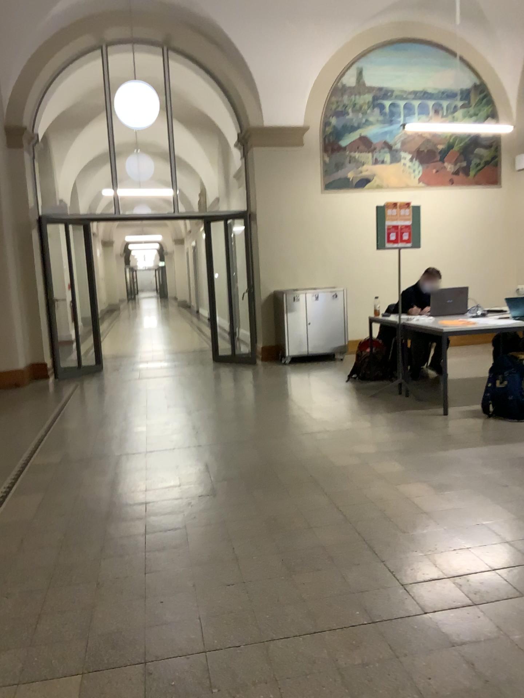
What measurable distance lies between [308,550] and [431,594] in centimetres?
59

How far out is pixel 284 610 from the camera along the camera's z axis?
215 centimetres

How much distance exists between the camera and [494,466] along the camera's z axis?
3518 millimetres

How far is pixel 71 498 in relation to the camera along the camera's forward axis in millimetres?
3359

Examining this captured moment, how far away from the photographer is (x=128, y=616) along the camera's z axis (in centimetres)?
217

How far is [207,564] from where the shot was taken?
2.52 m

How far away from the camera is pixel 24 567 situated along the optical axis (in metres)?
2.59

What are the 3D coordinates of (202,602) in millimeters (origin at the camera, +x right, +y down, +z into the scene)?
(-226, 1003, 2234)

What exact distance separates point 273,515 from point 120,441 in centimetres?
185

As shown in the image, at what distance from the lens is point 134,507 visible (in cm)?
319

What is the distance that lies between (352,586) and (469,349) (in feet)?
9.78

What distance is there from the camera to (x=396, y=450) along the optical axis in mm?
3938

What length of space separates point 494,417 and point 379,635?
2949 millimetres

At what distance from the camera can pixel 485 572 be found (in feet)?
7.64

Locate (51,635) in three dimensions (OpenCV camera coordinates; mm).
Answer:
(-749, 1054, 2086)

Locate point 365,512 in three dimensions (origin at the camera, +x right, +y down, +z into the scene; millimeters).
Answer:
(533, 872, 2961)

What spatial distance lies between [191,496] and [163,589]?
0.97 metres
